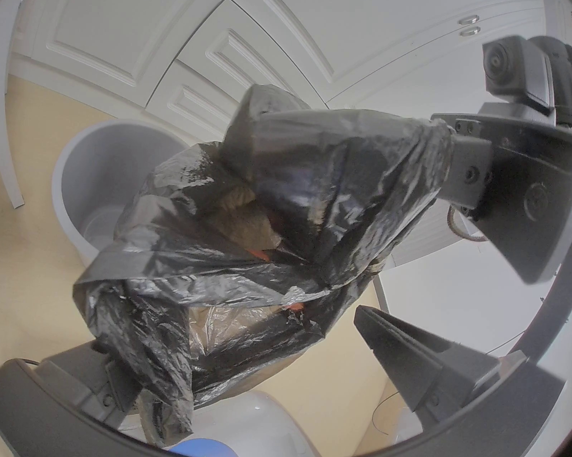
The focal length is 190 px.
The 3D distance between pixel <301, 87> and pixel <318, 359> comes to ninety-four centimetres.
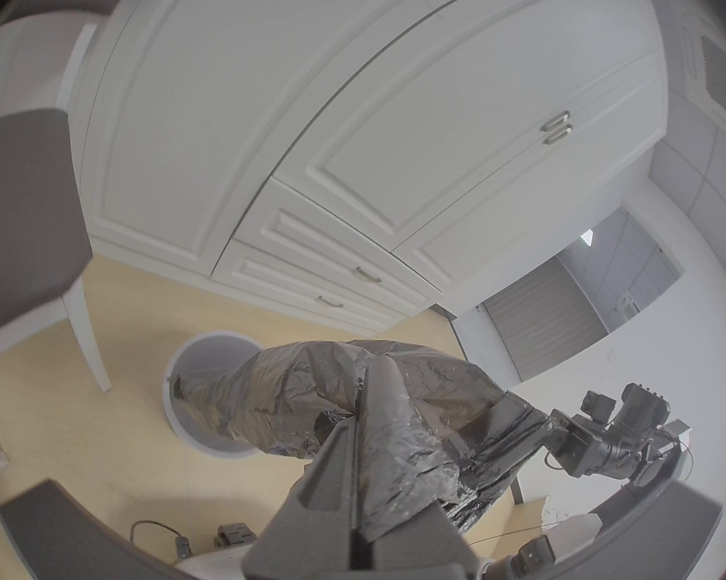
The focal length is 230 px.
The 3D distance between pixel <359, 130> and pixel <463, 270> comes to sixty-five centimetres.
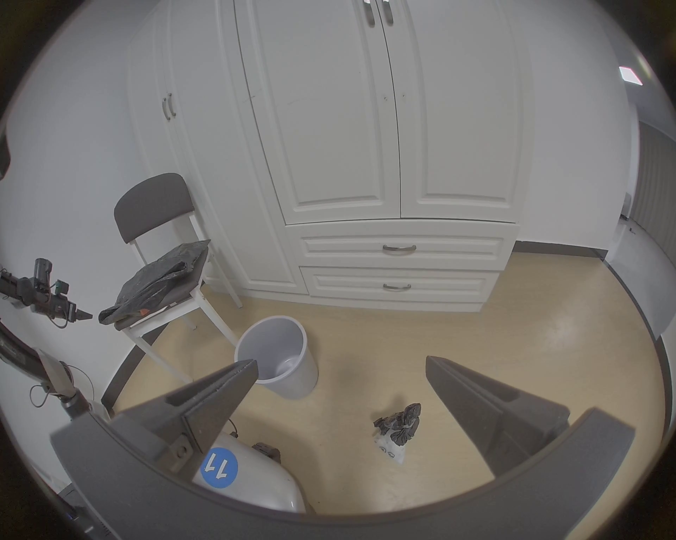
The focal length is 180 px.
The 3D distance between pixel <221, 329> and pixel <282, 113> comes to seventy-three centimetres.
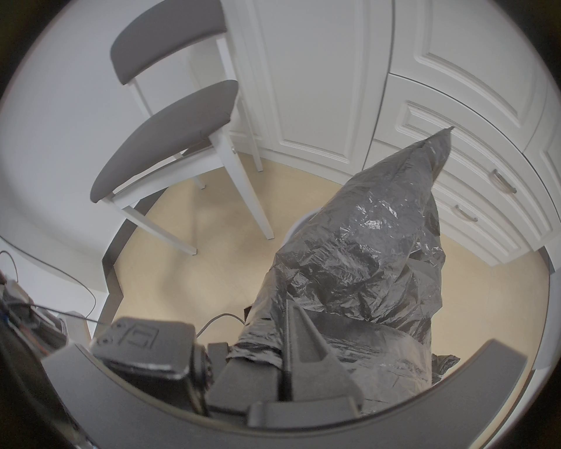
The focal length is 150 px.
The 3D distance between pixel <216, 251> and pixel <284, 234> comes to twenty-eight centimetres.
